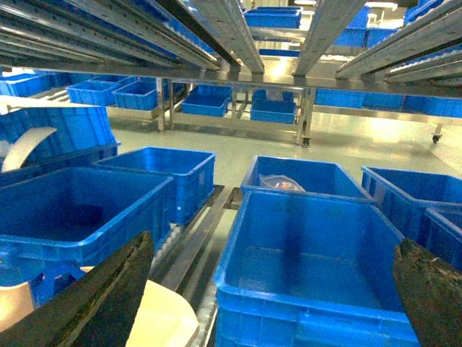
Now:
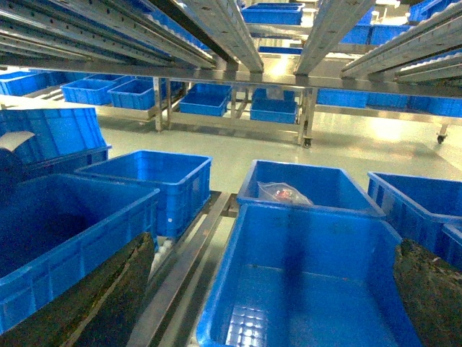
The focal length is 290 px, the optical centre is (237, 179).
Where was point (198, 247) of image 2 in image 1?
[204, 233]
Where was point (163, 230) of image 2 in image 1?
[173, 217]
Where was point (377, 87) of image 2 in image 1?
[369, 86]
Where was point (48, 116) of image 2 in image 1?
[65, 113]
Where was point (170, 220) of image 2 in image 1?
[179, 208]
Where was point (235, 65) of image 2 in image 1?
[238, 67]
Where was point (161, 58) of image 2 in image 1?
[169, 61]
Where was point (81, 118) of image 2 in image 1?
[94, 116]
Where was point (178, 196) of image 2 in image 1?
[187, 186]
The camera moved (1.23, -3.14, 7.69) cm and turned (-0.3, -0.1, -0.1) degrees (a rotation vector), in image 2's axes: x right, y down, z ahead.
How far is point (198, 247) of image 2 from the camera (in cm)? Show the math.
Same point in image 1: (204, 233)
Lens distortion: small
Without the rotation = (204, 233) rotated by (0.3, 0.1, 0.1) degrees = (204, 231)
Disparity in y = 231 - 247 = -16 px
Pixels from centre = 231 - 179 = 52 px
Depth = (focal length * move down - pixels from centre * move ahead) / disparity = (290 * (-3.14) - 52 * 7.69) / (-16) = (-910.6 - 399.88) / (-16) = -1310.48 / (-16) = 81.9 cm
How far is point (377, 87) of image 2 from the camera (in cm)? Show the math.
Same point in image 1: (369, 86)
Lens distortion: small
Without the rotation = (369, 86) rotated by (0.3, 0.1, 0.1) degrees = (370, 84)
Disparity in x = 370 - 377 = -7 px, too small to triangulate
Depth by eye ~ 89.7 cm
